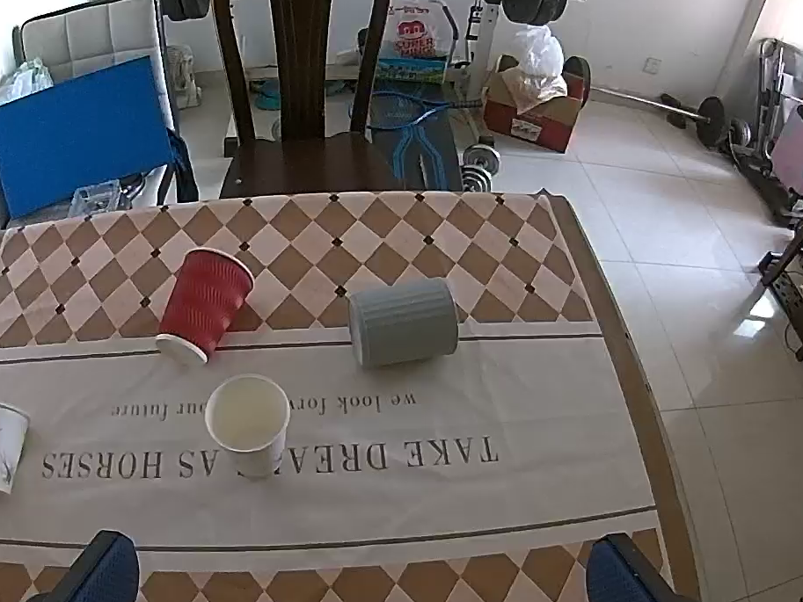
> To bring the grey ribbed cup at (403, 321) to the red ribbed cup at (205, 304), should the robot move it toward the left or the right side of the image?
left
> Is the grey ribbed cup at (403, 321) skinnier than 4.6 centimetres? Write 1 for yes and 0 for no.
0
